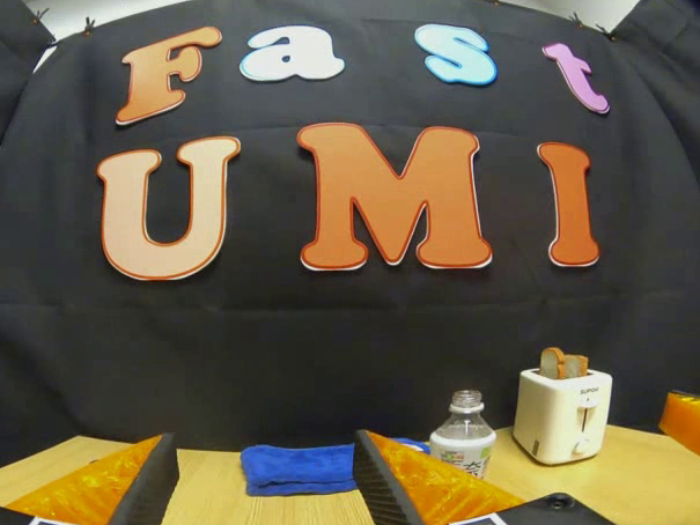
Q1. Quick check: how far is the spot at pixel (x=269, y=98) from the bottle at (x=465, y=435), in cm? Number only.
A1. 75.6

Q2. Say the depth of the bottle at (x=465, y=435). Give it in cm. Number only.
A2. 27.1

Q3. Check the photo: how much farther is the spot at pixel (x=168, y=103) than the spot at pixel (x=185, y=523), in cm? Number only.
A3. 35.8

Q4. The spot at pixel (x=95, y=68) — depth, in cm? Number only.
A4. 69.0

Q5. What distance separates the spot at pixel (x=130, y=426) from the camera, in cm? Number only.
A5. 57.7

Q6. Can you tell how far the spot at pixel (x=269, y=98) is from the camera, in cm? Number only.
A6. 70.9

